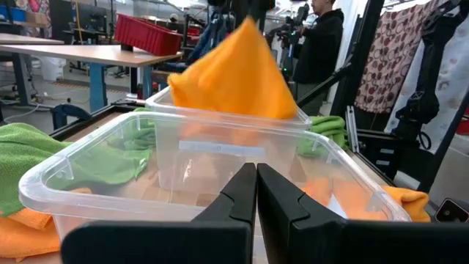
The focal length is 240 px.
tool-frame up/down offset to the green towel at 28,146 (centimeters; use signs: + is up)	-6.0
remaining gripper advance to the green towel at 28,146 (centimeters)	17.5
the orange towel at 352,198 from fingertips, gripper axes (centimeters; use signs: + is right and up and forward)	9.3, -7.0, 8.2
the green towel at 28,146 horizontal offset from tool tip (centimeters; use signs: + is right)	-27.3
